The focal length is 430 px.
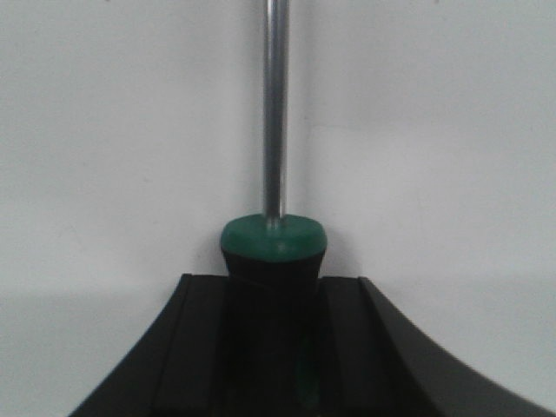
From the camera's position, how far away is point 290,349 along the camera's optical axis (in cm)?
10.7

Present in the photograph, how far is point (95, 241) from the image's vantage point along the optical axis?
127 mm

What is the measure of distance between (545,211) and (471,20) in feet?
0.19

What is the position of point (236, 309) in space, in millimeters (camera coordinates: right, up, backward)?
(-10, -29, -108)

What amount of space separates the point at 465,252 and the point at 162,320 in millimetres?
87

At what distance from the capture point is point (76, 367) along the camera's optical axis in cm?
13.7

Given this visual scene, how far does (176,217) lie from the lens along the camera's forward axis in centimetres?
12.5

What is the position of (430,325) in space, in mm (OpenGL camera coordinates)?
(47, -40, -133)

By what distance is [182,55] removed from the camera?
114mm

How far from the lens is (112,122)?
4.68 inches

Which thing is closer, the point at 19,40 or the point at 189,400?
the point at 189,400

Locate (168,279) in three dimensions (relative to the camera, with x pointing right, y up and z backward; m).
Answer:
(-0.033, -0.025, -0.130)

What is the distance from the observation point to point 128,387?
0.231 ft

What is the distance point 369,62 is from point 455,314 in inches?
3.12

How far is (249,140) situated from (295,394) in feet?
0.22

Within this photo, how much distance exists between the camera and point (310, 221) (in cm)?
11.7

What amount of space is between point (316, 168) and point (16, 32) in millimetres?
87

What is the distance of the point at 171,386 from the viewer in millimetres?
71

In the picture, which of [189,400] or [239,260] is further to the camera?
[239,260]
